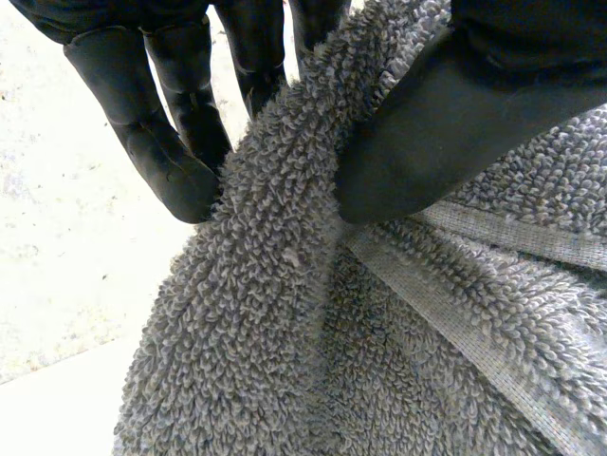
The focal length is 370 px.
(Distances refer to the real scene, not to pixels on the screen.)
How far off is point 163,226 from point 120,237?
0.065 meters

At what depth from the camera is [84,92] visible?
53.2 cm

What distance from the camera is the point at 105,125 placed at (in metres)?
0.549

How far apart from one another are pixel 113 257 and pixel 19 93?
0.256m

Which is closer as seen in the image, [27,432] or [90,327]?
[27,432]

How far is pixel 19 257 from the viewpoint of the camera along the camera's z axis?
52.0 centimetres

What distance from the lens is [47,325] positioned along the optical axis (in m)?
0.541

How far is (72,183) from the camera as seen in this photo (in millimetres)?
539

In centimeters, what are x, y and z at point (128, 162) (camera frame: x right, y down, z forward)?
(-26.9, -10.4, 56.7)

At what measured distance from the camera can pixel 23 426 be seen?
0.394 meters

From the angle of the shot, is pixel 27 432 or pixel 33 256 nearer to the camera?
pixel 27 432

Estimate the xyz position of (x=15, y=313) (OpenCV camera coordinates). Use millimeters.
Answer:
(-410, 116, 523)

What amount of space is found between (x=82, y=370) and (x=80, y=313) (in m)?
0.097

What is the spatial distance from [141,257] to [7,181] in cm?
20.4

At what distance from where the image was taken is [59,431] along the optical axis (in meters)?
0.367

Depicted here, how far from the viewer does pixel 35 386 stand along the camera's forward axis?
0.487 metres

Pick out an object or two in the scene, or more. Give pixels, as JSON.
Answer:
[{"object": "flat woven hem band", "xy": [454, 313]}]

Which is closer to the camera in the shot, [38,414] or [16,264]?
[38,414]
